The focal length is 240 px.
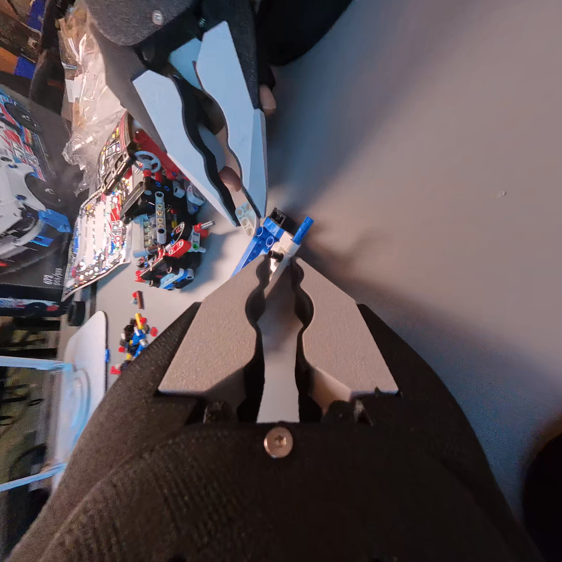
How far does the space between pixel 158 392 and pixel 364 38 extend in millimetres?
231

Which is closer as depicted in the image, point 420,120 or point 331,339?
point 331,339

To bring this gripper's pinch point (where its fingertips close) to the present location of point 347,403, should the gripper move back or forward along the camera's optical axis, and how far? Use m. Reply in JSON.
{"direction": "back", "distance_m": 0.092}

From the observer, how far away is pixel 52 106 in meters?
0.711

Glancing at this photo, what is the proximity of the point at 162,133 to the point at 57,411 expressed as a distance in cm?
48.5

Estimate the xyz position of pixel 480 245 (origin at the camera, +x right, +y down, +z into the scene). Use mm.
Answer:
(89, -16, 106)

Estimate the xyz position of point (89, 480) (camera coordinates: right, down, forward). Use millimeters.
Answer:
(-39, 40, 48)

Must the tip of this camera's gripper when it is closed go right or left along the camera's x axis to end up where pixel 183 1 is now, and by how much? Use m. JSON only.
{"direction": "left", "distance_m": 0.049}

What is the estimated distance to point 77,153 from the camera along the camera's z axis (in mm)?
415

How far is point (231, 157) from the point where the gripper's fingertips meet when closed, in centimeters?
13.6

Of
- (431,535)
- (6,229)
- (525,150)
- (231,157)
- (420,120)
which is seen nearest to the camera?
(431,535)

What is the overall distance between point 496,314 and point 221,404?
11.4cm

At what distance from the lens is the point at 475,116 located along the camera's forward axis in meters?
0.114

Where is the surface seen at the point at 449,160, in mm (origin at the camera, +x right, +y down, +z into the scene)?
(84, -60, 118)

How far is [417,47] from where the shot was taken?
0.135m

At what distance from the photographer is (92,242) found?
374mm

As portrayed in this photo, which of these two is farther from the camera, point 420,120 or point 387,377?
point 420,120

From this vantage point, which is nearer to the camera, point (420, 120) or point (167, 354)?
point (167, 354)

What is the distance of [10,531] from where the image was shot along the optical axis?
0.956 feet

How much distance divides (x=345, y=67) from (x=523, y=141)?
12.2cm

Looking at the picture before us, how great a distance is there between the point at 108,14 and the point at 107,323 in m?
0.327

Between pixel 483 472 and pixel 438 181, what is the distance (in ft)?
0.394

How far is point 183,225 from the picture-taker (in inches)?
8.01

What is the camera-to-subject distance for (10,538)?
11.29 inches

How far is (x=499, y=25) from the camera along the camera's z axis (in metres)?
0.113

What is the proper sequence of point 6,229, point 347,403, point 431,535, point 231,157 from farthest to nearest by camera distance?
point 6,229
point 231,157
point 347,403
point 431,535

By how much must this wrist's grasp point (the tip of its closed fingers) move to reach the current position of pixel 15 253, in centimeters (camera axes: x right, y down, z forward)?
(-44.3, -3.1, 24.0)
